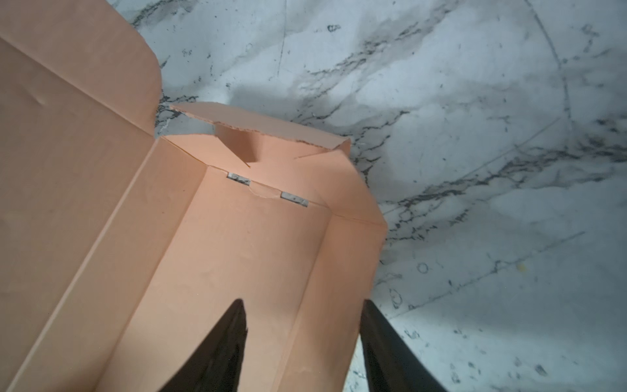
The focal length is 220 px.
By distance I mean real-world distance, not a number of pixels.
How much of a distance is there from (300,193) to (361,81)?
80 millimetres

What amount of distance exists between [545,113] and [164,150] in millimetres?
225

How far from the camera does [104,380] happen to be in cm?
15.3

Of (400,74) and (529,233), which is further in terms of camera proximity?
(400,74)

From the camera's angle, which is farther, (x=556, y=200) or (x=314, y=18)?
(x=314, y=18)

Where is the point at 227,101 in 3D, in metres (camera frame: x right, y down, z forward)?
(-0.061, -0.065, 0.173)

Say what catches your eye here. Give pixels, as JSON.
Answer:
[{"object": "side wall", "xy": [342, 258]}]

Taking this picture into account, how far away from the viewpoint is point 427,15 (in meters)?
0.14

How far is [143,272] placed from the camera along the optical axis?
0.15 m

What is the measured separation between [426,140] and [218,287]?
0.16 m

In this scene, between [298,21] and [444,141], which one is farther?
[298,21]

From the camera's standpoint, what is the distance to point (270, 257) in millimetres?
147

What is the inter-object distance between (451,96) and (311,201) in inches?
4.07

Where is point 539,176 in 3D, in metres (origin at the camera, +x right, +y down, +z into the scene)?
(0.125, -0.007, 0.117)

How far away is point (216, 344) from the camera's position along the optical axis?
70 mm

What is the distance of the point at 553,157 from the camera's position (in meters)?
0.12

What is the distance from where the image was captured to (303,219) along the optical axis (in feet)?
0.48

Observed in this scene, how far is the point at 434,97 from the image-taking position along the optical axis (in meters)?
0.13
